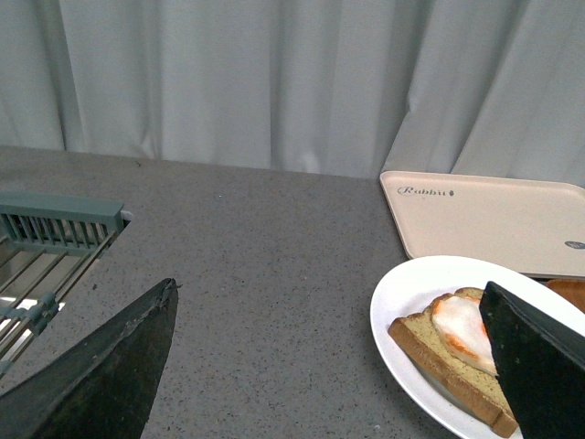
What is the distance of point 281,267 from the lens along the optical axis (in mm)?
456

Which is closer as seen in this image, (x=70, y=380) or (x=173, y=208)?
(x=70, y=380)

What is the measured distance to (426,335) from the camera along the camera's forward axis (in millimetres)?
329

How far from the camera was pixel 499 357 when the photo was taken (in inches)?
3.51

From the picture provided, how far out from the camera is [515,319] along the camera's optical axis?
83mm

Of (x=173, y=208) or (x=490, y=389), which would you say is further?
(x=173, y=208)

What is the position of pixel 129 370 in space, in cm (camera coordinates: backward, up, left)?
(-7.5, -3.0, 3.4)

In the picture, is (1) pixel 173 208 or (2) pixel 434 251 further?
(1) pixel 173 208

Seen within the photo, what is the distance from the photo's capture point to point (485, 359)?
0.984 feet

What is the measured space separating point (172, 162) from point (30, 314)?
0.376 metres

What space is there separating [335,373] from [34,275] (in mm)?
436

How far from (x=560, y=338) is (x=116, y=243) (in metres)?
0.501

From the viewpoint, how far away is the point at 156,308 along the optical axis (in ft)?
0.274

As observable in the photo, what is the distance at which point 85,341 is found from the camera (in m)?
0.073

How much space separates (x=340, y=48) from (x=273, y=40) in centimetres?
10.5

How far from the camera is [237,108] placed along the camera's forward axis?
626mm

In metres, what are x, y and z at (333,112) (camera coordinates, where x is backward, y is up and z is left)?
(-0.617, 0.191, -0.069)
